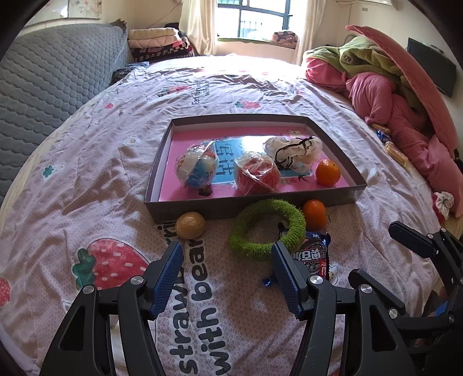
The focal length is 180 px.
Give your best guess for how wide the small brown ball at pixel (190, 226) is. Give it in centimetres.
Approximately 3.1 centimetres
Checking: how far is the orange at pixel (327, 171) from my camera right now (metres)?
Approximately 0.227 metres
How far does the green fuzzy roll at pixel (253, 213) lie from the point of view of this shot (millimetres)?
Approximately 188 millimetres
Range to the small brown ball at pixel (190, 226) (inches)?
Approximately 7.1 inches
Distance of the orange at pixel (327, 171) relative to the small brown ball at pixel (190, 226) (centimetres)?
Approximately 19.8 centimetres
